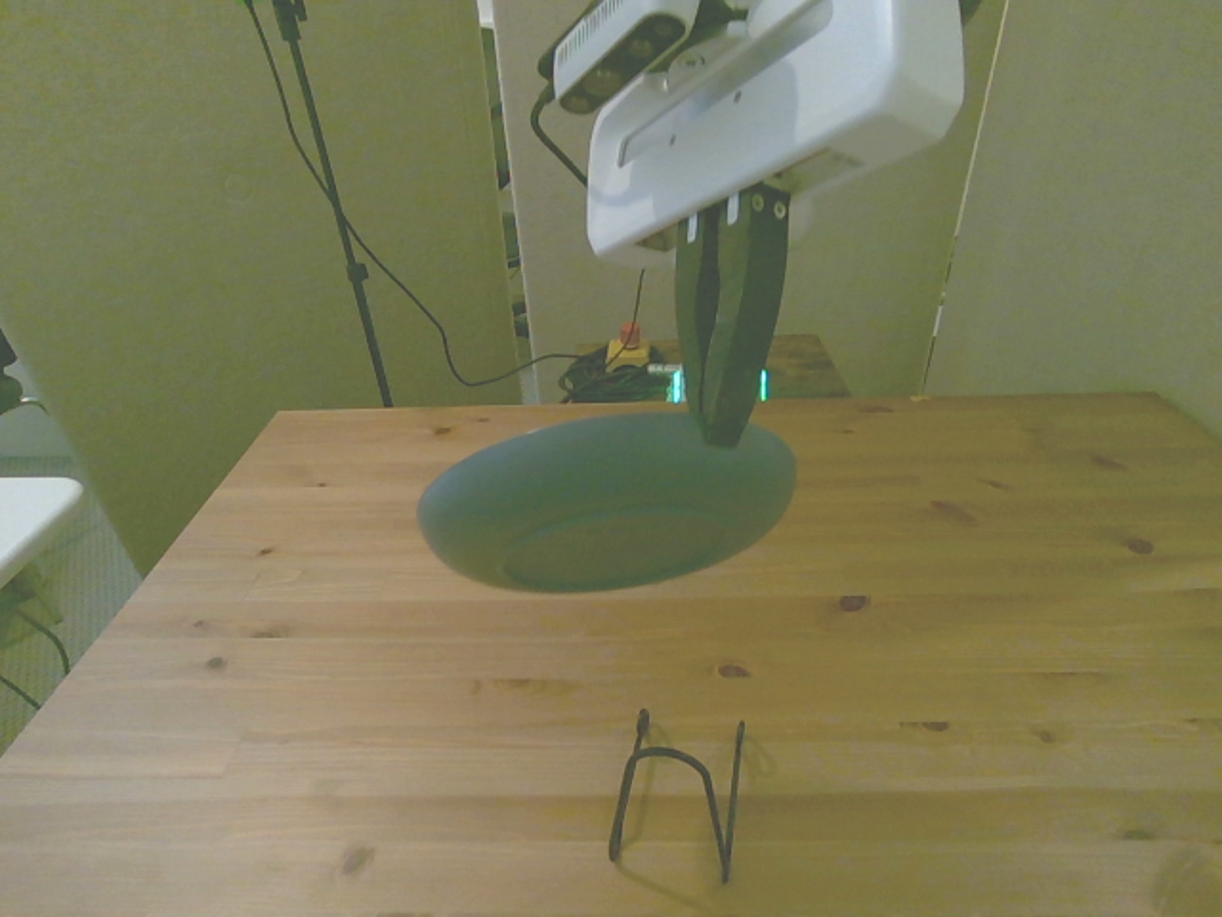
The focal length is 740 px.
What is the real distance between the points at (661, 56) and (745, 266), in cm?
12.0
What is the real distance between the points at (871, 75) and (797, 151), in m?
0.036
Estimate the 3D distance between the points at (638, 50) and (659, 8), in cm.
3.0
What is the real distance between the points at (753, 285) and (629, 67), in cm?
13.3
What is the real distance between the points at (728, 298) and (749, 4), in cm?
11.5
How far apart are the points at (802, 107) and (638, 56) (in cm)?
11.4
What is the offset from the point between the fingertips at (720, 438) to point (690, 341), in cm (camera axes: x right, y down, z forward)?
-1.2, -4.2, 0.5
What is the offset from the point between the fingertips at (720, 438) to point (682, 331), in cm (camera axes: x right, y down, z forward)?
-1.5, -4.7, 1.0
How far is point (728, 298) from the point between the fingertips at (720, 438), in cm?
5.8
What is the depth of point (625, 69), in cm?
34.8
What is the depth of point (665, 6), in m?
0.303
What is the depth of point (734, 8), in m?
0.292
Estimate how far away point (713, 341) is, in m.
0.304
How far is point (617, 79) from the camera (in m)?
0.355
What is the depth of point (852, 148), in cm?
25.6
